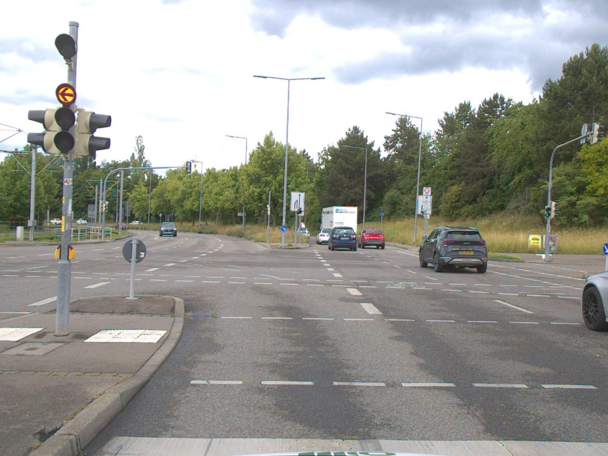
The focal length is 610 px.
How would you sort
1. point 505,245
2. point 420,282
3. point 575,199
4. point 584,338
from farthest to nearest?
point 575,199, point 505,245, point 420,282, point 584,338

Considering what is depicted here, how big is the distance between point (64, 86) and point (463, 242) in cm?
1649

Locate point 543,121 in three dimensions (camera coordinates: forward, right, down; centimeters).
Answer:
(5669, 2235, -943)

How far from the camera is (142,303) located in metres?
10.8

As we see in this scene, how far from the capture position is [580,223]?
165ft

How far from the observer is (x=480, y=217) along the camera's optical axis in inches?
2644

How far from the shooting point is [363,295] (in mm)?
13732

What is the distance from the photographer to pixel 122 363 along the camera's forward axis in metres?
6.61

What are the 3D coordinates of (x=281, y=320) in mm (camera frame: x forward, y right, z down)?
(9897, -368, 1413)

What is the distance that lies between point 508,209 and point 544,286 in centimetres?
5048

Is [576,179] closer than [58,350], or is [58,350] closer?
[58,350]

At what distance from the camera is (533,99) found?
6588cm

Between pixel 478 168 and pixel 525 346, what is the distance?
6447cm

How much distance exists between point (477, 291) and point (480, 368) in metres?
8.54

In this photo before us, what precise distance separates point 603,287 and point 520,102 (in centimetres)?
6488

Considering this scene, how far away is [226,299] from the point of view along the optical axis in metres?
12.3

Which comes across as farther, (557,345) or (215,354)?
(557,345)

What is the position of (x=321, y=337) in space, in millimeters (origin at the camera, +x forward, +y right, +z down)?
(8356, 234, 1420)

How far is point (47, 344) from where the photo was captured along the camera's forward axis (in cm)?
770

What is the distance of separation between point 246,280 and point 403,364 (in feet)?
35.2

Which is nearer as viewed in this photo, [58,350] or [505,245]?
[58,350]

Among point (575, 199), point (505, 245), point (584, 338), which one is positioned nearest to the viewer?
point (584, 338)

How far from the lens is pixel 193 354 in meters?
7.30
